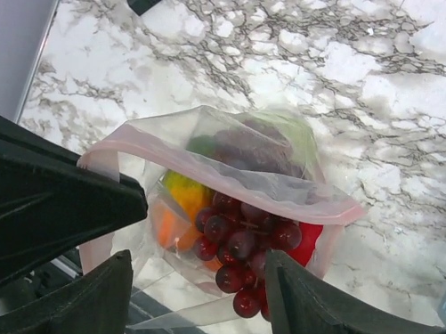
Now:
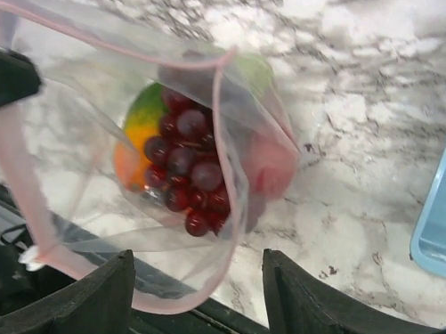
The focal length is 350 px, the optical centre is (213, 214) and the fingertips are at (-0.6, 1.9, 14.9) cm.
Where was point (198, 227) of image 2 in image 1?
[249, 310]
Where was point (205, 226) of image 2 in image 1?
[255, 308]
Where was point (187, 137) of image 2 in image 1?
[247, 219]
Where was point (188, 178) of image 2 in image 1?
[244, 261]
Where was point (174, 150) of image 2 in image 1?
[234, 233]
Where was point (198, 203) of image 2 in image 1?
[250, 285]
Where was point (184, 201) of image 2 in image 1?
[238, 284]
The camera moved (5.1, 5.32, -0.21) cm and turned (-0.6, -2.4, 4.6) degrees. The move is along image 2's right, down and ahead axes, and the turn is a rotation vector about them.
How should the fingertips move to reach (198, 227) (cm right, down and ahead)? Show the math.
In image 1: (249, 310)
Lens distortion: small
Corrected for the turn = (249, 310) rotated by (0.6, 2.4, -4.6) degrees = (271, 303)
Shift in y = 303 - 227 = 76 px
Pixels from centre = 303 - 214 = 89 px
Depth = (focal length · move down - pixels from centre · move ahead) / shift = (350 · 5.32 - 89 · (-0.21)) / 76 = (1862 - (-18.69)) / 76 = 1880.69 / 76 = 24.7 cm
Right of the camera = (x - centre x) · depth / focal length = (198 - 213) · 24.7 / 350 = -1.1 cm
Down from the camera = (y - centre y) · depth / focal length = (227 - 214) · 24.7 / 350 = 0.9 cm
From the fingertips = (right, down, depth) - fingertips = (-1.1, 0.9, 24.7) - (-0.6, 1.9, 14.9) = (-0.5, -1.0, 9.8) cm
Between the fingers? no
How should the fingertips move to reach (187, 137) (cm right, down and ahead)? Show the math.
In image 1: (247, 219)
Lens distortion: small
Corrected for the turn = (247, 219) rotated by (0.6, 2.4, -4.6) degrees = (262, 212)
Shift in x = 262 - 187 = 75 px
Pixels from centre = 262 - 213 = 49 px
Depth = (focal length · move right - pixels from centre · move ahead) / shift = (350 · 5.1 - 49 · (-0.21)) / 75 = (1785 - (-10.29)) / 75 = 1795.29 / 75 = 23.9 cm
Right of the camera = (x - centre x) · depth / focal length = (187 - 213) · 23.9 / 350 = -1.8 cm
Down from the camera = (y - centre y) · depth / focal length = (137 - 214) · 23.9 / 350 = -5.3 cm
From the fingertips = (right, down, depth) - fingertips = (-1.8, -5.3, 23.9) - (-0.6, 1.9, 14.9) = (-1.2, -7.2, 9.0) cm
Between the fingers? no
